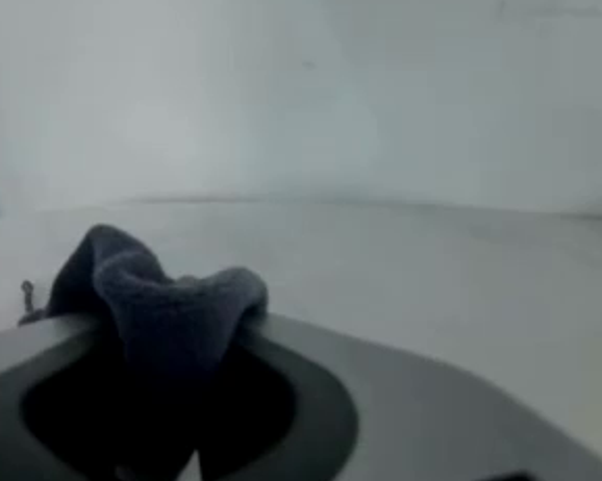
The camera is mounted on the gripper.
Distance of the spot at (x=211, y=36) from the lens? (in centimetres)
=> approximately 25.4 centimeters
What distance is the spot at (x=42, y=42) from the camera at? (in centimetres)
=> approximately 30.1 centimeters
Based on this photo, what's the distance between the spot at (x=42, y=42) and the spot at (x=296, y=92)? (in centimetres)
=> approximately 41.7 centimeters
